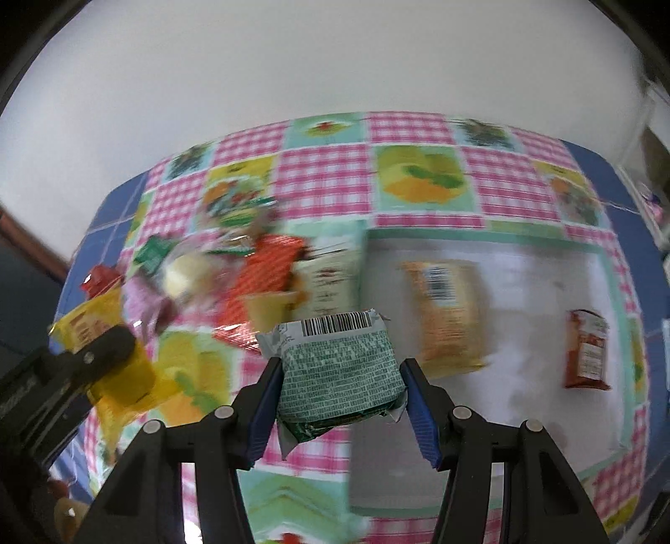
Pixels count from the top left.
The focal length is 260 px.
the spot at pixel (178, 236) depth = 30.4cm
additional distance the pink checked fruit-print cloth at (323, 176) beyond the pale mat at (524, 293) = 8.9cm
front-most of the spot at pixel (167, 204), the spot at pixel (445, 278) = the spot at pixel (445, 278)
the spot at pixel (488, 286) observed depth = 21.2cm
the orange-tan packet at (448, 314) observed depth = 16.7cm
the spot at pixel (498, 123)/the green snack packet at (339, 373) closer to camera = the green snack packet at (339, 373)
